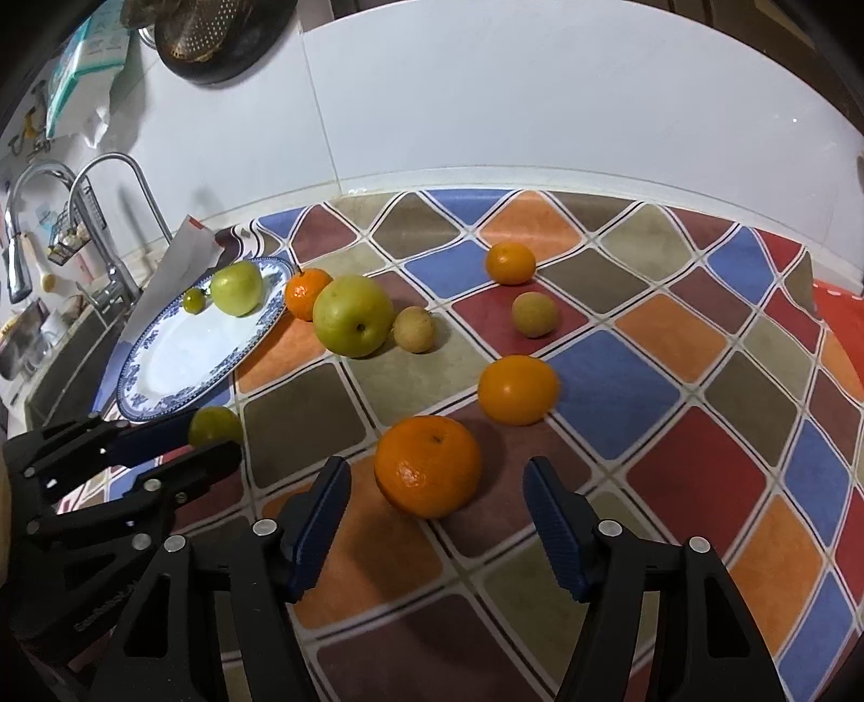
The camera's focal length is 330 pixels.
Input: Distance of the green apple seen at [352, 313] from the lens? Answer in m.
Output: 0.176 m.
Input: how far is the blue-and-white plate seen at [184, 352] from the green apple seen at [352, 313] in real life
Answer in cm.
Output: 20.0 cm.
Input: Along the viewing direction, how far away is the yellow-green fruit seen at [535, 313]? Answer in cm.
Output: 18.5 cm.
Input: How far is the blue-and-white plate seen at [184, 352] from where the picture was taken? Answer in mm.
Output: 243 mm.
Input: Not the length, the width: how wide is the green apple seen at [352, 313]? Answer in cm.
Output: 4.7 cm.
